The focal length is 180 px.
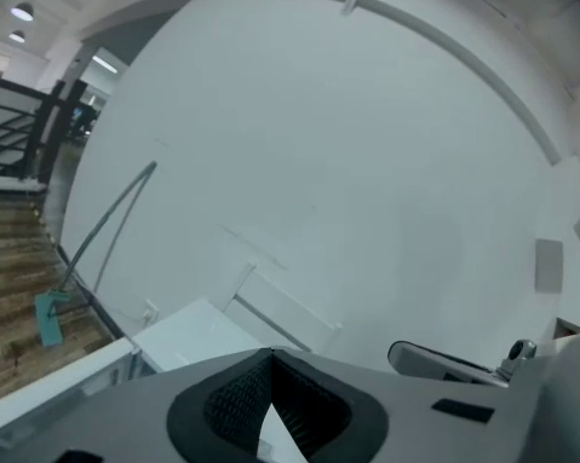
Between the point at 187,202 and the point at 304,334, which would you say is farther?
the point at 187,202

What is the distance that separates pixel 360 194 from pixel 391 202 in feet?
0.320

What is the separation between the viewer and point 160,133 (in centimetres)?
60.5

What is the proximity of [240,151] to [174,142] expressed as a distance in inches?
11.21

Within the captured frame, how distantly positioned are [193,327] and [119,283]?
0.623 meters

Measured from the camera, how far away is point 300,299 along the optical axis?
21.03 inches

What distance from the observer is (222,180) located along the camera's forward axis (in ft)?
1.876

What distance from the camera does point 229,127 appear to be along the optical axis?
22.57 inches

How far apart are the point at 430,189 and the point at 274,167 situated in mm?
483

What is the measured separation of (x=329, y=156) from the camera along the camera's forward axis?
53.9 centimetres

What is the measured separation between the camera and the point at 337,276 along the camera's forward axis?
0.527 metres

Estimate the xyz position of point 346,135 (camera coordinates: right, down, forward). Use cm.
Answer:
(17.5, -29.2, 53.4)

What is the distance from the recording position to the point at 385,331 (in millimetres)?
505

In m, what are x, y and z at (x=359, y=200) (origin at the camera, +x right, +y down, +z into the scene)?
(0.200, -0.094, 0.528)

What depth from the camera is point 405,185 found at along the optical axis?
1.687ft

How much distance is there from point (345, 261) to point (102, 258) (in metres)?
1.101

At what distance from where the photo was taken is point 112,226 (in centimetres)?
62.9

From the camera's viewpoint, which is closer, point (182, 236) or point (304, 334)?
point (304, 334)

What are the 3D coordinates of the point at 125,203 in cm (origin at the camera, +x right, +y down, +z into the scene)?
(-70.6, -14.9, 62.0)
